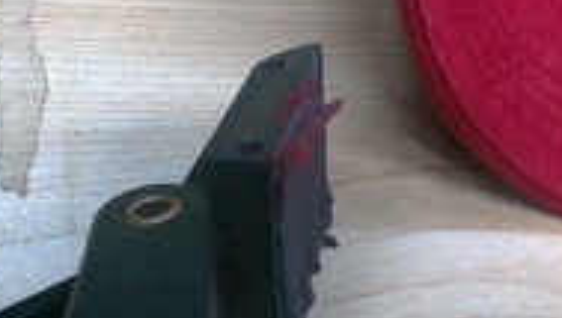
Which of pixel x=307, y=200 and pixel x=391, y=28 is the camera farther from? Reply in plain English.
Pixel x=391, y=28, it's more distant.

Pixel x=93, y=34 is how far from the camera? Reply in plain English.
Depth: 0.146 m.

i need the depth for pixel x=75, y=179
Reply in plain English.
Estimated at 0.130 m.

Quick one: depth of pixel x=382, y=182? Reply in plain English.
Estimated at 0.141 m.

the depth at pixel x=49, y=310? Reply in plain English.
Pixel x=49, y=310 sits about 0.073 m away.

please estimate depth for pixel x=153, y=13
Reply in plain English.
Its depth is about 0.152 m.

Can you measure pixel x=49, y=310 to pixel x=391, y=28? Reply in plain English.
Straight line: 0.114 m.

